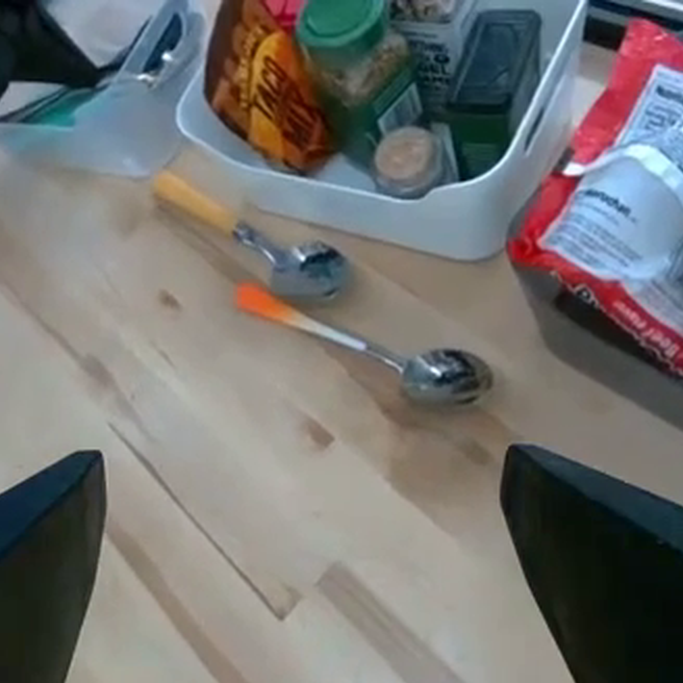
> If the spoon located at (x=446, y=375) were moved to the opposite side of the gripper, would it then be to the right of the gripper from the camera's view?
No
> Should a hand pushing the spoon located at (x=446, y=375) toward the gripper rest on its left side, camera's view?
No
